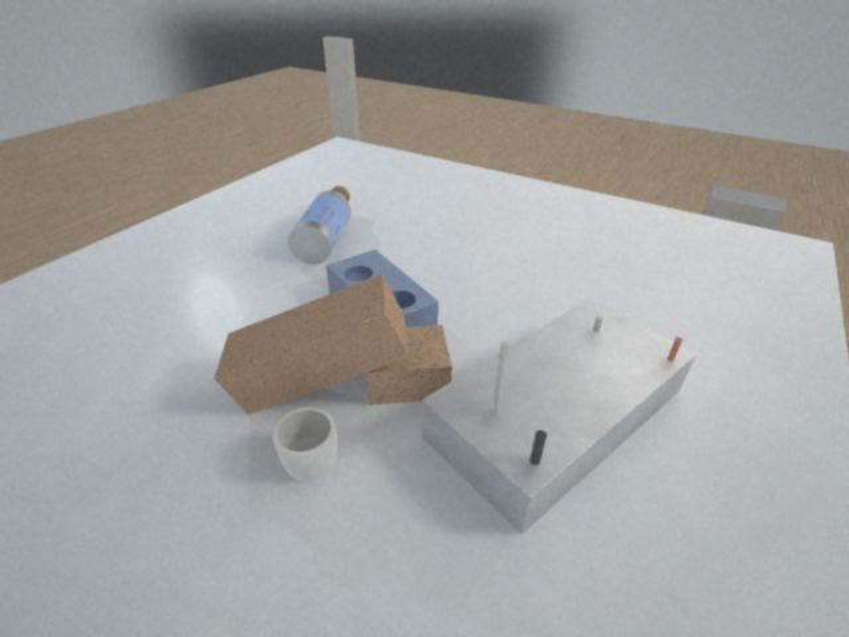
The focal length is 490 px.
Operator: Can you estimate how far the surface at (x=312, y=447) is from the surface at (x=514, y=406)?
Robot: 0.16 meters
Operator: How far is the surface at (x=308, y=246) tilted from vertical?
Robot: 0°
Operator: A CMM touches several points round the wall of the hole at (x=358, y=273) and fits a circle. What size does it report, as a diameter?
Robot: 0.03 meters
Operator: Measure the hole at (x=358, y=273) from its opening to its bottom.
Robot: 0.01 meters
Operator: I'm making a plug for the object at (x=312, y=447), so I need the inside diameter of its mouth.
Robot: 0.04 meters
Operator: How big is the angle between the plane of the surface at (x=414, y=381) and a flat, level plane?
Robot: 90°
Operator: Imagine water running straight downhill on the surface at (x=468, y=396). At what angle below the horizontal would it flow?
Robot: 0°
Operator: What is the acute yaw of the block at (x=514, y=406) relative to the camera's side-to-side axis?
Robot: 40°
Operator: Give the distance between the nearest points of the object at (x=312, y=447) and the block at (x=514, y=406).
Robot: 0.07 meters
